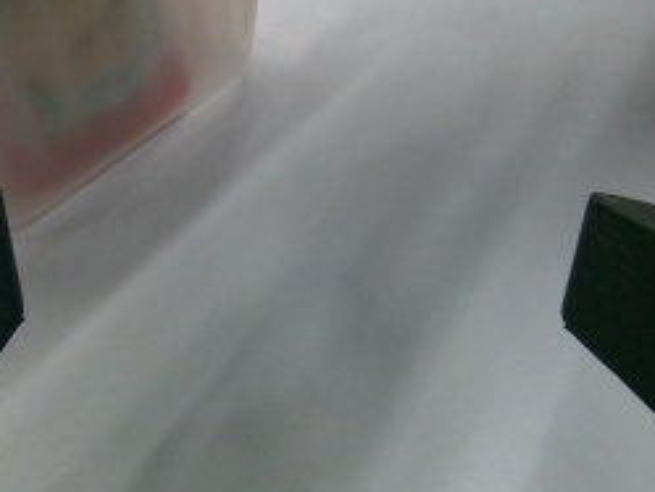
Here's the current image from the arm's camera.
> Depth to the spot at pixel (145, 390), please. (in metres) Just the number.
0.146
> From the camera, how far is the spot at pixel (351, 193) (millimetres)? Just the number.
191
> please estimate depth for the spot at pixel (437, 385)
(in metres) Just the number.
0.155
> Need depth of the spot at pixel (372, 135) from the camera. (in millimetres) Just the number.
207
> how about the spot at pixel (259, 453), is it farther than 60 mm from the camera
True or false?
true
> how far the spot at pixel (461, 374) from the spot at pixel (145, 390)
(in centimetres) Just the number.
8.3
